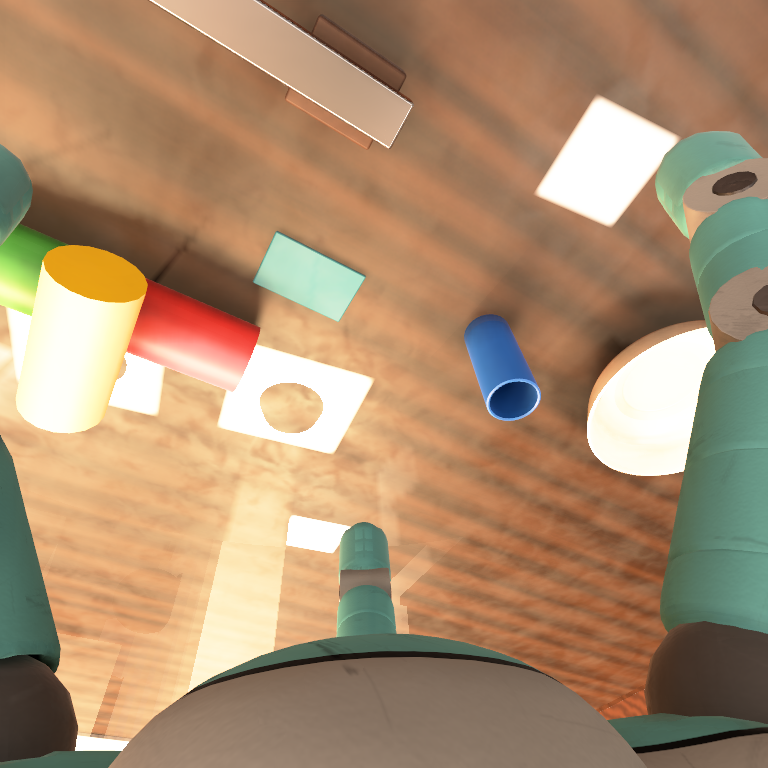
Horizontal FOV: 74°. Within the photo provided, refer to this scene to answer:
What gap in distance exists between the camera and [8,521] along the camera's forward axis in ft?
0.216

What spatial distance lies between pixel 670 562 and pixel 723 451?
0.057 ft

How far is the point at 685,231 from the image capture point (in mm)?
124

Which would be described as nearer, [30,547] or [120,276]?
[30,547]

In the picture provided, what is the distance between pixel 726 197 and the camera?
0.108m

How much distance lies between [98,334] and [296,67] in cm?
19.9

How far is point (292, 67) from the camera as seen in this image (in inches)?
11.41

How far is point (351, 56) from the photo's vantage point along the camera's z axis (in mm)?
301

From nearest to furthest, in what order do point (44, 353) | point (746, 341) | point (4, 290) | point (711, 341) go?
point (746, 341) → point (44, 353) → point (4, 290) → point (711, 341)

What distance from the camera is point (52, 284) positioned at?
0.963 ft

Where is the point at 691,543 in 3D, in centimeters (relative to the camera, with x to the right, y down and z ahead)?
(4.0, 2.1, 6.6)

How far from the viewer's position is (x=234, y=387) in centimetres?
41.2

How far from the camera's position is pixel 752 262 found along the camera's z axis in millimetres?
91

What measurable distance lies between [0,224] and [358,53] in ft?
0.839

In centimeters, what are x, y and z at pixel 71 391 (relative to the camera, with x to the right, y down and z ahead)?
(-20.9, 0.5, 33.8)

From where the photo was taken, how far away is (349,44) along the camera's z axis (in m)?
0.297

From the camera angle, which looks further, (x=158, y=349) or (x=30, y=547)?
(x=158, y=349)

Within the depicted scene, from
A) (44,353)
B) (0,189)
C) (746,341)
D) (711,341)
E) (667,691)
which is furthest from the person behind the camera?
(711,341)

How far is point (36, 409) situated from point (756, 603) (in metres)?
0.401

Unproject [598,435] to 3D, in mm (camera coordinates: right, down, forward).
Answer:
(215, 52, 507)

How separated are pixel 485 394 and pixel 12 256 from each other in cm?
34.7

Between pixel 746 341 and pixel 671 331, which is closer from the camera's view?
pixel 746 341

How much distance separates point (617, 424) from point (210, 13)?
0.482 meters
